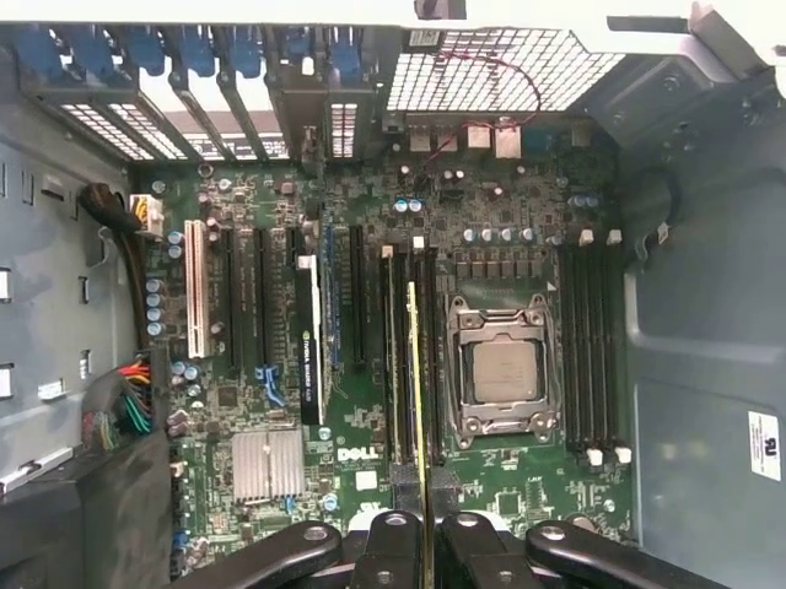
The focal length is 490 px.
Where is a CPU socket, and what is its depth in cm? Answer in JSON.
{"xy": [500, 374], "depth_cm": 32.4}
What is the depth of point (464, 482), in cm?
32.9
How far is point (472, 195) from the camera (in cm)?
33.2
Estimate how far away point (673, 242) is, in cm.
29.6
